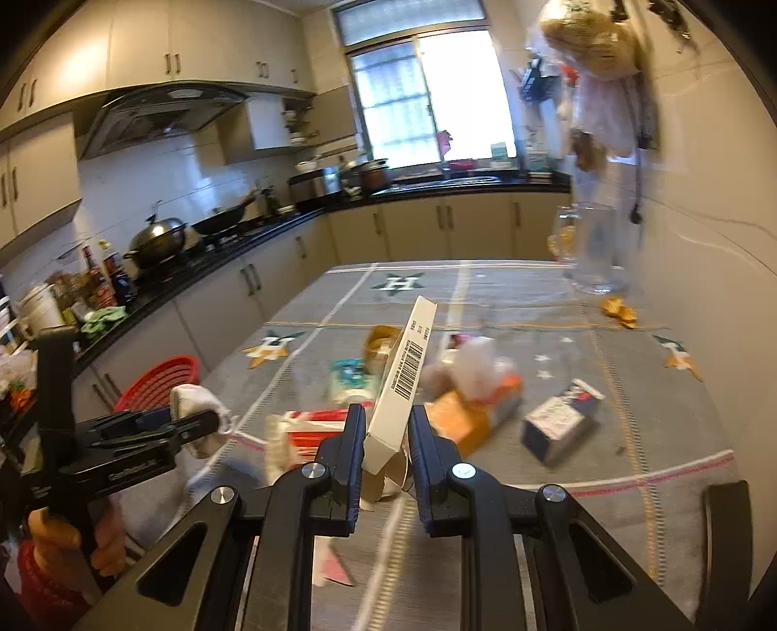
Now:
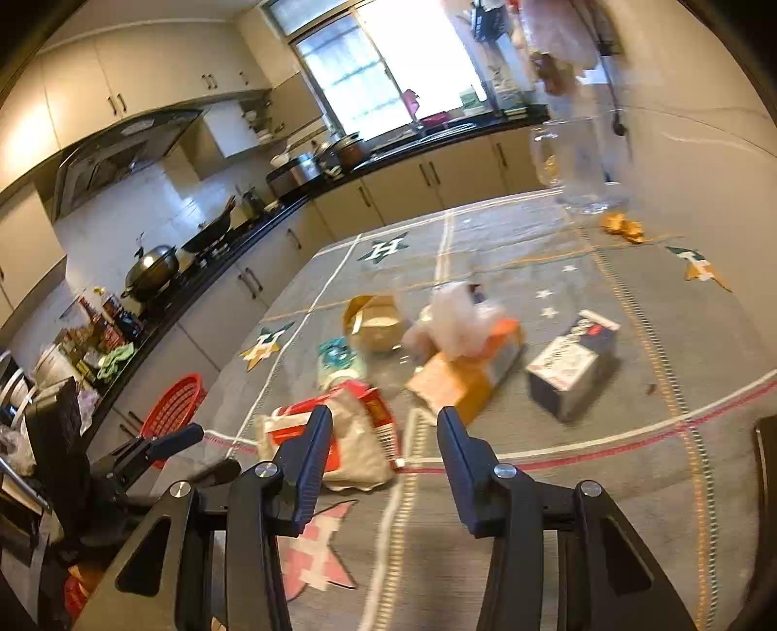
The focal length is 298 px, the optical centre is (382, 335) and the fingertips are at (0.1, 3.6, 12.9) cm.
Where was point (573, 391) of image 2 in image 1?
[560, 441]
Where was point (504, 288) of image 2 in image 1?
[509, 346]
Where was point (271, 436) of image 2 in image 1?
[289, 436]
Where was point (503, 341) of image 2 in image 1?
[507, 392]
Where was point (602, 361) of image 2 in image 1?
[585, 422]
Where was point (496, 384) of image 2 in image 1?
[494, 427]
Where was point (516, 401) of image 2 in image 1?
[509, 443]
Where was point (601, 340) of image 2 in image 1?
[588, 405]
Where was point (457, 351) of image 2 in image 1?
[473, 394]
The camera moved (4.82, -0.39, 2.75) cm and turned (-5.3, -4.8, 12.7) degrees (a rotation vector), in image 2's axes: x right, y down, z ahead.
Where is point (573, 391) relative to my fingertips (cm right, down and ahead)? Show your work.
In image 1: (560, 441)
Lens distortion: too large to triangulate
Depth ≈ 16.1 cm
Right of the camera ≈ 12.3 cm
Down from the camera ≈ 3.6 cm
Offset = (right, down, depth) - fingertips = (12.3, 3.6, 16.1) - (0.1, 3.6, 12.9) = (12.2, 0.0, 3.2) cm
Between the fingers? no
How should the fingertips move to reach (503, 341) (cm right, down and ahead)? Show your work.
In image 1: (507, 392)
Lens distortion: too large to triangulate
Depth ≈ 21.8 cm
Right of the camera ≈ 9.4 cm
Down from the camera ≈ 0.5 cm
Offset = (right, down, depth) - fingertips = (9.4, 0.5, 21.8) - (0.1, 3.6, 12.9) = (9.3, -3.1, 8.9) cm
Between the fingers? no
